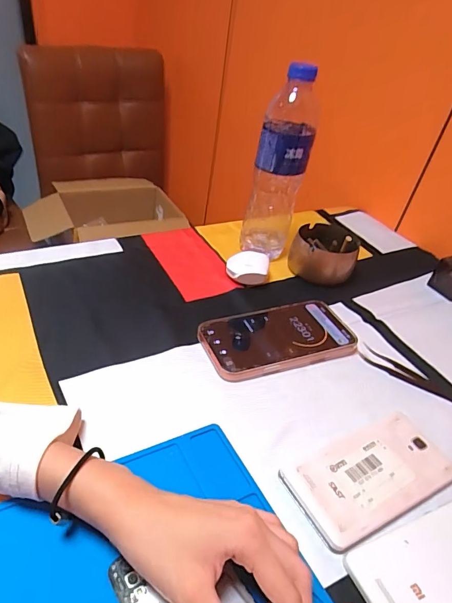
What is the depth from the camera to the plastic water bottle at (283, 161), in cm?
52.3
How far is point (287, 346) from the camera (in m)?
0.43
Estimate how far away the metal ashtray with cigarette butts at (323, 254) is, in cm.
56.0
